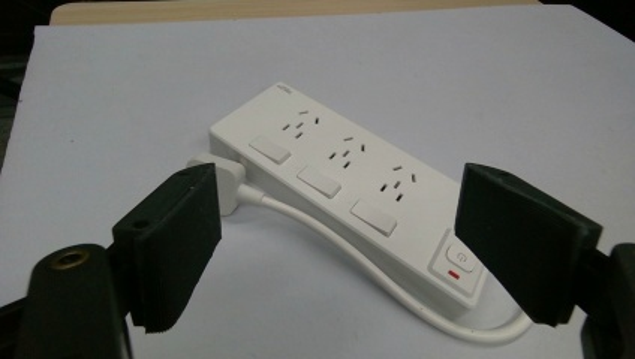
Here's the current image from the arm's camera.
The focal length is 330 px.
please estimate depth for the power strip That's 0.236 m.
